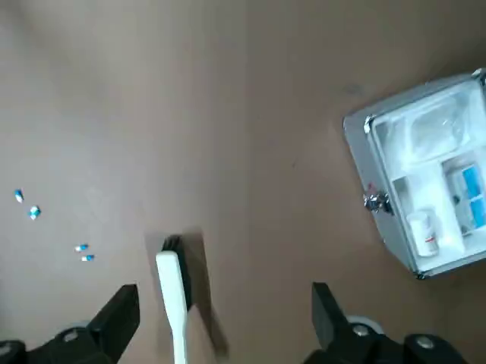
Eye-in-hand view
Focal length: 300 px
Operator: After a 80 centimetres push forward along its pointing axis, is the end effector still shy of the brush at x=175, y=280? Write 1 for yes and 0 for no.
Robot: 0
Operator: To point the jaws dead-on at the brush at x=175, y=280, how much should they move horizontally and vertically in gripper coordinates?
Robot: Move the gripper 11.2 centimetres left and 15.4 centimetres down.
